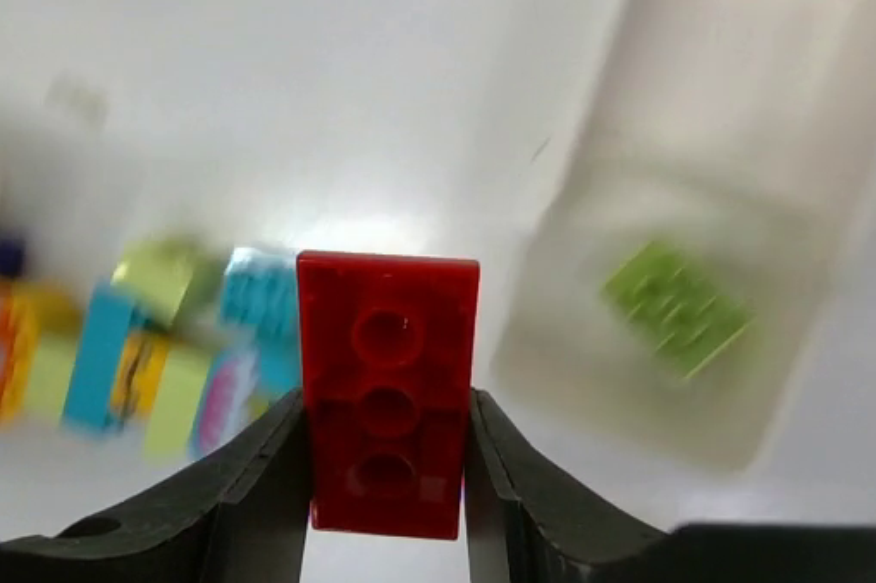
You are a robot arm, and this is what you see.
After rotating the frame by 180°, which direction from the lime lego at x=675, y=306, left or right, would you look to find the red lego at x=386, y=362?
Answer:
right
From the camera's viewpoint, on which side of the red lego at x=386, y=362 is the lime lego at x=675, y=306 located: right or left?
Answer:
right
